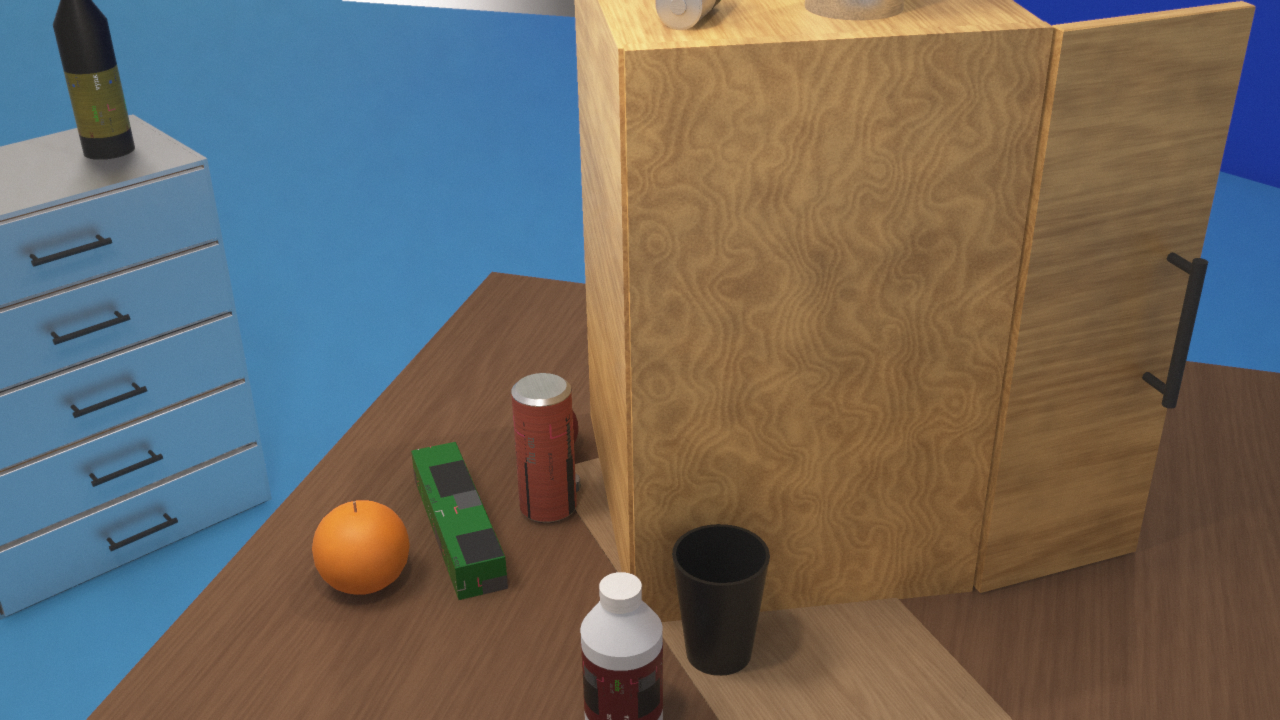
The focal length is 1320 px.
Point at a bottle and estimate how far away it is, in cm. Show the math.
Pixel: (622, 654)
Opposite edges: (581, 646), (662, 646)
Apparent size = 662 - 581 = 81 px
Physical size: about 5.8 cm
Depth = focal length * physical size / apparent size = 1320 * 5.8 / 81 = 94.5 cm
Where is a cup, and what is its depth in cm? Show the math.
Pixel: (720, 606)
Opposite edges: (716, 524), (737, 671)
Apparent size = sqrt((737 - 716)^2 + (671 - 524)^2) = 148 px
Physical size: about 11.6 cm
Depth = focal length * physical size / apparent size = 1320 * 11.6 / 148 = 103.5 cm
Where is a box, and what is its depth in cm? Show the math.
Pixel: (459, 521)
Opposite edges: (433, 529), (484, 510)
Apparent size = sqrt((484 - 433)^2 + (529 - 510)^2) = 54 px
Physical size: about 4.8 cm
Depth = focal length * physical size / apparent size = 1320 * 4.8 / 54 = 117.3 cm
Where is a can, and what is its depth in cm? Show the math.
Pixel: (544, 447)
Opposite edges: (540, 373), (547, 522)
Apparent size = sqrt((547 - 540)^2 + (522 - 373)^2) = 149 px
Physical size: about 14.0 cm
Depth = focal length * physical size / apparent size = 1320 * 14.0 / 149 = 124.0 cm
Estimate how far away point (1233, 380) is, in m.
1.419
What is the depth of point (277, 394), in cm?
305.6
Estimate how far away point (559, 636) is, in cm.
108.5
